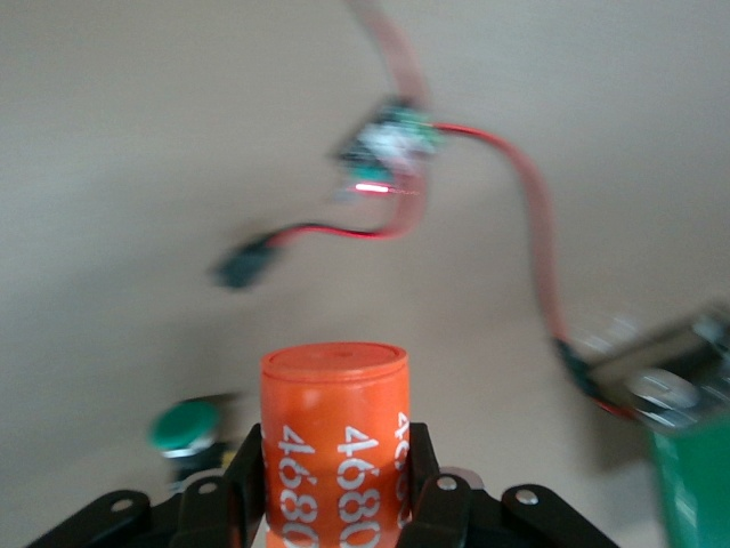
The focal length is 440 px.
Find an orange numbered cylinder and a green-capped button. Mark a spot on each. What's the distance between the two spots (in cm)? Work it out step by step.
Orange numbered cylinder: at (333, 396), depth ≈ 12.1 cm
Green-capped button: at (188, 421), depth ≈ 27.7 cm
Gap in the image plane ≈ 11.9 cm
Depth gap = 27.7 − 12.1 = 15.6 cm
Distance = √(gap in the image plane² + depth gap²) = √(11.9² + 15.6²) = 19.6 cm
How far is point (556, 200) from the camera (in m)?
0.28
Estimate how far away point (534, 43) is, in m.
0.25
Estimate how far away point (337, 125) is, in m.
0.25
